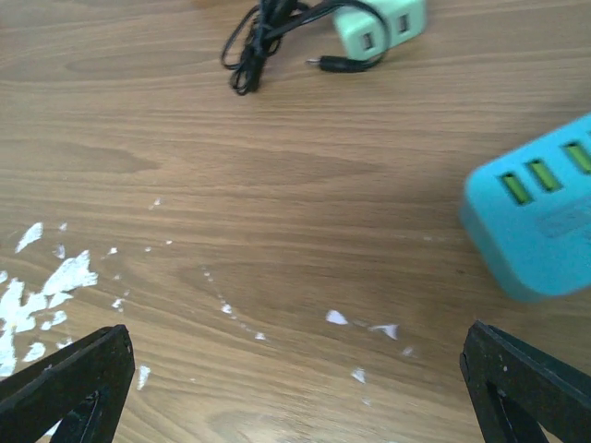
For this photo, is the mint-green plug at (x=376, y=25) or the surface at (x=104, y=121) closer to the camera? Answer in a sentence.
In this photo, of the mint-green plug at (x=376, y=25) and the surface at (x=104, y=121), the one closer to the camera is the mint-green plug at (x=376, y=25).
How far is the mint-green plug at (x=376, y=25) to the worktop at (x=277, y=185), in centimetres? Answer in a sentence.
Measured in 3D, the distance from the mint-green plug at (x=376, y=25) to the worktop at (x=277, y=185) is 9.0 centimeters.
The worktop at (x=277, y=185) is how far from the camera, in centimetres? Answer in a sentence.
The image puts the worktop at (x=277, y=185) at a depth of 19.2 centimeters.
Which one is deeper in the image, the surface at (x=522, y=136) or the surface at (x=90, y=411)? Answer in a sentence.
For the surface at (x=90, y=411) versus the surface at (x=522, y=136), the deeper object is the surface at (x=522, y=136).
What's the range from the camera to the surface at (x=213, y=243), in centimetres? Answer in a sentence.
The estimated depth of the surface at (x=213, y=243) from the camera is 19.7 centimeters.
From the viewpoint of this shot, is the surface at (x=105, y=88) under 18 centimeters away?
Nope
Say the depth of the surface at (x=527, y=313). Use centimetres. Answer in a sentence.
The distance from the camera to the surface at (x=527, y=313) is 13.7 centimeters.
